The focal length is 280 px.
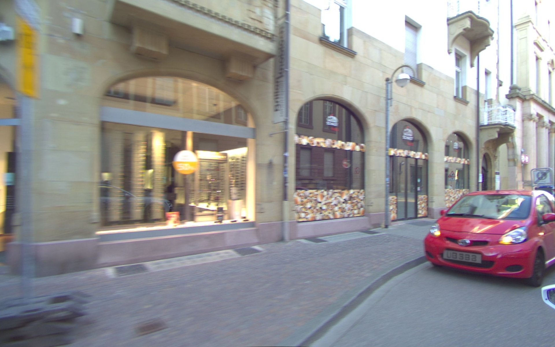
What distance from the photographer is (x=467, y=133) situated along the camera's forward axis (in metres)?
13.7

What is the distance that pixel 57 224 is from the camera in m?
4.30

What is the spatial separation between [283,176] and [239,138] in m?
1.71

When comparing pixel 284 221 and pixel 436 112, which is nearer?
pixel 284 221

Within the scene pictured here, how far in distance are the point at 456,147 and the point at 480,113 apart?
2.39m

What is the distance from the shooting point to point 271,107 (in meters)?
6.75

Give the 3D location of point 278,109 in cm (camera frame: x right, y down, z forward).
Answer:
(-2, -147, 660)

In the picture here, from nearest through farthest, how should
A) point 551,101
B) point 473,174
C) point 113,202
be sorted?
point 113,202 → point 473,174 → point 551,101

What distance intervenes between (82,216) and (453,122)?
14.0 m

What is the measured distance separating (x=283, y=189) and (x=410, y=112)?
651 centimetres

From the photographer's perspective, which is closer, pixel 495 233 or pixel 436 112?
pixel 495 233

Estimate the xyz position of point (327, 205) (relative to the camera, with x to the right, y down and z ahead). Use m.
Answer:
(1.39, 0.83, 8.19)

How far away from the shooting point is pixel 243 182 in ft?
24.4

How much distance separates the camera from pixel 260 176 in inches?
259

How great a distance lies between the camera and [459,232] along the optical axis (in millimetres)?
4750

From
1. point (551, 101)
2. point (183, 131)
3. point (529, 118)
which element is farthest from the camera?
point (551, 101)

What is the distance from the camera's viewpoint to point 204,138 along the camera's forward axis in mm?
9562

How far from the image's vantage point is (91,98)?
182 inches

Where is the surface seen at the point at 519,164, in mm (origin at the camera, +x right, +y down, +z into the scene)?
(16752, -757, 19885)

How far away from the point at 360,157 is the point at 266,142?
3.87 metres

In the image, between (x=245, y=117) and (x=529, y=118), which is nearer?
(x=245, y=117)

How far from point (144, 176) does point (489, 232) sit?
24.5m

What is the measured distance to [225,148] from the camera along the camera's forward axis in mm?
8327
